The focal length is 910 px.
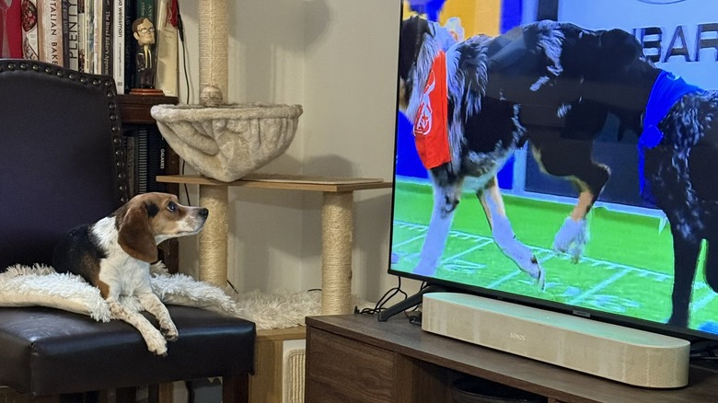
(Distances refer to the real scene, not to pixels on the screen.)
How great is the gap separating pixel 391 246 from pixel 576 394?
2.75 ft

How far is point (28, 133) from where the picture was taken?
98.9 inches

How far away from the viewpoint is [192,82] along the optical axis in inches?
123

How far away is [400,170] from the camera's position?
2.44 metres

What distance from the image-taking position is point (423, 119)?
2.36 metres

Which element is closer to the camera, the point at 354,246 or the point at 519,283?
the point at 519,283

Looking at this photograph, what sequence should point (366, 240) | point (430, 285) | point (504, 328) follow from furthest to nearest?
1. point (366, 240)
2. point (430, 285)
3. point (504, 328)

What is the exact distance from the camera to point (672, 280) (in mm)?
1832

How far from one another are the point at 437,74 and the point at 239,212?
1.21 metres

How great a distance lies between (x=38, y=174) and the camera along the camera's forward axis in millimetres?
2514

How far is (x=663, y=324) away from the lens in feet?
6.09

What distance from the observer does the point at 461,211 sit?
7.47 ft

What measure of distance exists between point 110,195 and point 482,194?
1.11 metres

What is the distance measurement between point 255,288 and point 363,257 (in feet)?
1.53

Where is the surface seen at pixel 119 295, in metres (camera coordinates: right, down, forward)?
(-0.59, 0.23, 2.24)

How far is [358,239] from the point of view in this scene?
3.13 metres

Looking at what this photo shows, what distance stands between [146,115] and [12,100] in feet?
1.44

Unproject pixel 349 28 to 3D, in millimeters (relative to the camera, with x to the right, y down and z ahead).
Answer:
(-33, -599, 3141)

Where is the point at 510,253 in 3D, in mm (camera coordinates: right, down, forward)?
(358, 123, 2150)

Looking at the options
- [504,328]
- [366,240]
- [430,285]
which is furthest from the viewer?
[366,240]

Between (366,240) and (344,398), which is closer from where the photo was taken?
(344,398)

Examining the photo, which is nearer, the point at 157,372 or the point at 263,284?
the point at 157,372

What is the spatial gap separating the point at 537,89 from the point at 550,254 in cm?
38
